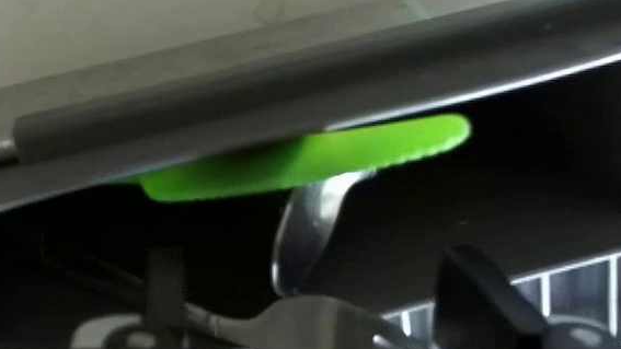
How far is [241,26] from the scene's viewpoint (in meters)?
0.33

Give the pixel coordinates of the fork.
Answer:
(326, 340)

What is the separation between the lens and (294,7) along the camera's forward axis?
333mm

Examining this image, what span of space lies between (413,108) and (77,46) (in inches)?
6.76

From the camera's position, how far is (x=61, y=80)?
284mm

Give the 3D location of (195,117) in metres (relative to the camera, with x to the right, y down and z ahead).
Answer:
(-0.028, -0.014, 0.194)

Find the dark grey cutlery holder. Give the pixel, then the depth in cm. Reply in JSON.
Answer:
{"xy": [556, 224], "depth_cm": 22.9}

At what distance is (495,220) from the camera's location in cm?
23.3

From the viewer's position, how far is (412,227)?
231 millimetres

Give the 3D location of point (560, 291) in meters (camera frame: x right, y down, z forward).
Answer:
(0.105, 0.051, 0.368)

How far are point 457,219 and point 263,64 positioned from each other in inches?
2.78

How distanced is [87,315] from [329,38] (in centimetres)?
10.0

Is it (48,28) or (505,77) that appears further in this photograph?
(48,28)

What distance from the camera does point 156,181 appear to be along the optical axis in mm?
190

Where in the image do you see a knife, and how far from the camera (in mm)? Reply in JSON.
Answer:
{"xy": [305, 160], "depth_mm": 181}

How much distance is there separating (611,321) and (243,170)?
24.3 centimetres

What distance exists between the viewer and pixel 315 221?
0.669 feet

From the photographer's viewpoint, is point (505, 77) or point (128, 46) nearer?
point (505, 77)

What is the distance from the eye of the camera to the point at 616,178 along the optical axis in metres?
0.23
